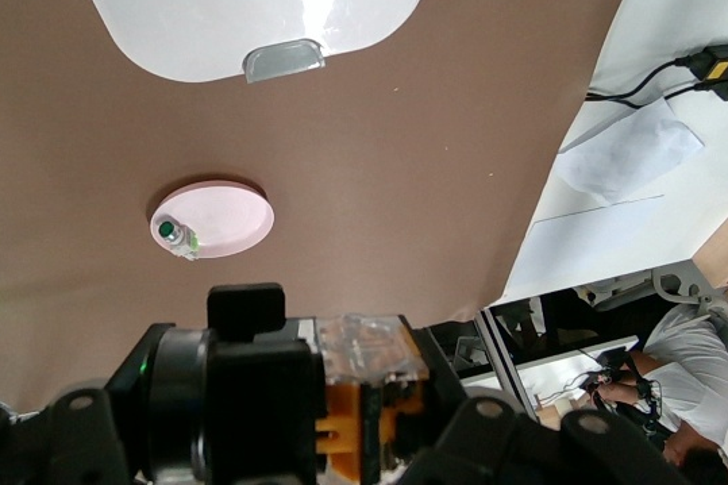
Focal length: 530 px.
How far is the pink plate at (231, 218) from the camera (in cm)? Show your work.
Physical size: about 18.4 cm
Edge pixels: (150, 224), (273, 214)
Apparent size = sqrt((273 - 150)^2 + (224 - 214)^2) = 123 px
Depth = focal length * physical size / apparent size = 530 * 18.4 / 123 = 79.3 cm
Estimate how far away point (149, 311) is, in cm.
99.8
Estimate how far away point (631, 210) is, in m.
1.110
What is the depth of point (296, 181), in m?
0.789
